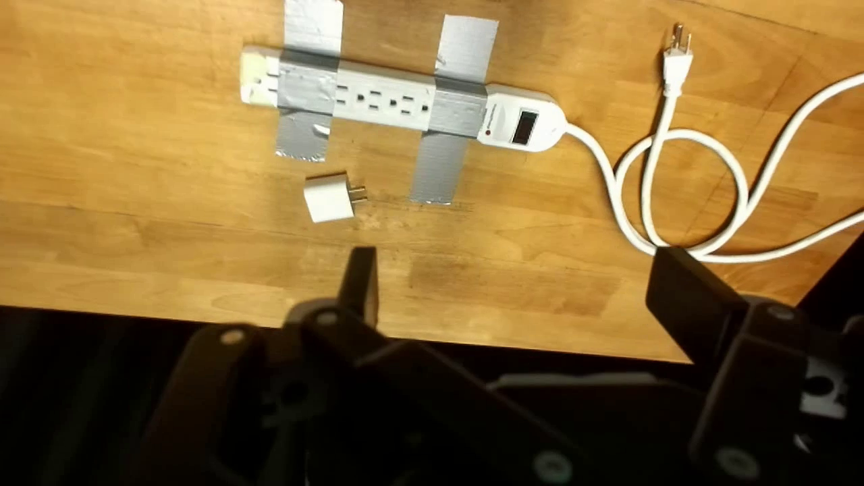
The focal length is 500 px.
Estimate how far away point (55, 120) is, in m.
0.452
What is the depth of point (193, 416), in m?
0.082
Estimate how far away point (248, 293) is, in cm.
58.5
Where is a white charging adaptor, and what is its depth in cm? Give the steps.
Pixel: (329, 198)
Edges: (331, 175), (338, 219)
Apparent span = sqrt((338 - 331)^2 + (219 - 175)^2) = 45 px
Actual span ≈ 4.6 cm
Depth = focal length * actual span / apparent span = 500 * 4.6 / 45 = 51.1 cm
